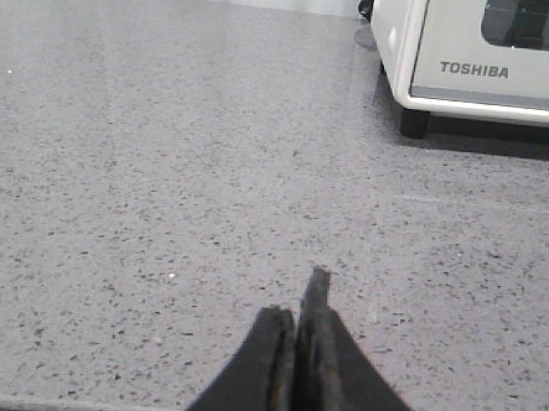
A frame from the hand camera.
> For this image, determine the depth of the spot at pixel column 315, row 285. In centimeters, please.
13.6
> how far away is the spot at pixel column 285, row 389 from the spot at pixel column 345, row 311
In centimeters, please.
13.8
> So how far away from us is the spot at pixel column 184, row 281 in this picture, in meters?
0.242
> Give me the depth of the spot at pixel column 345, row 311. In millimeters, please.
233
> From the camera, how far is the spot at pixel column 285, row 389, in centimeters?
9.9
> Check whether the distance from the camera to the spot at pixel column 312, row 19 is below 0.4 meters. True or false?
false
